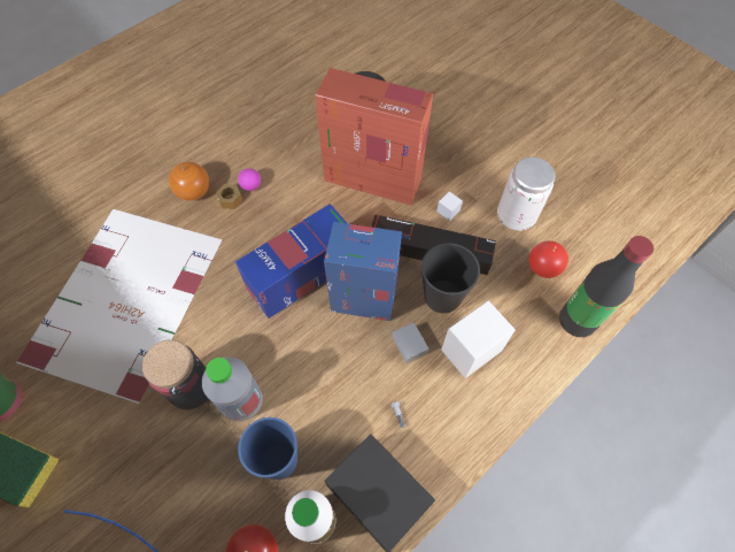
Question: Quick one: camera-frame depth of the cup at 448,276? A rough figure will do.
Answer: 91 cm.

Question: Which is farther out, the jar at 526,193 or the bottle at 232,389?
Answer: The jar.

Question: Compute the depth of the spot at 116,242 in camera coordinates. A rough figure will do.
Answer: 96 cm.

